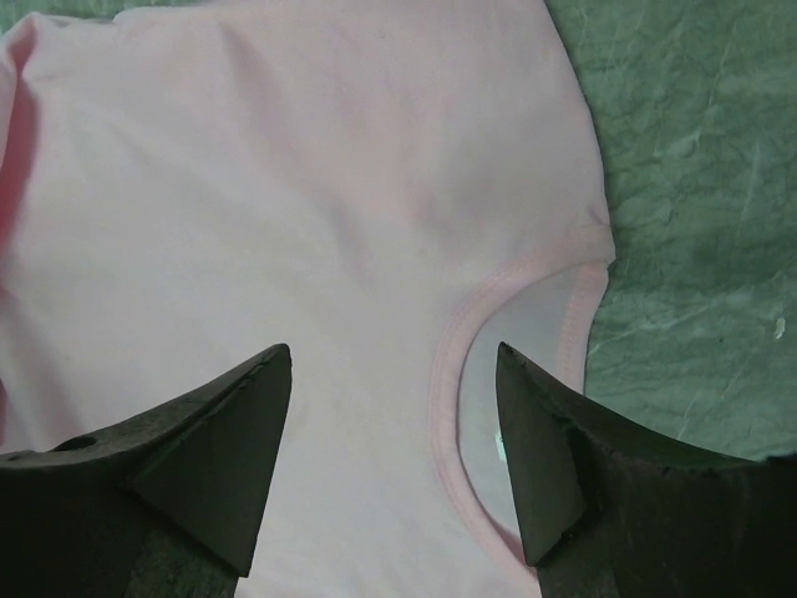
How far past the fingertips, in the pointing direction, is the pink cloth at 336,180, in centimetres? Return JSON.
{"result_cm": 10.8}
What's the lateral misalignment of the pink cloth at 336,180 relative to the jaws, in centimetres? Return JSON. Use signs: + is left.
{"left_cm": 2.9}
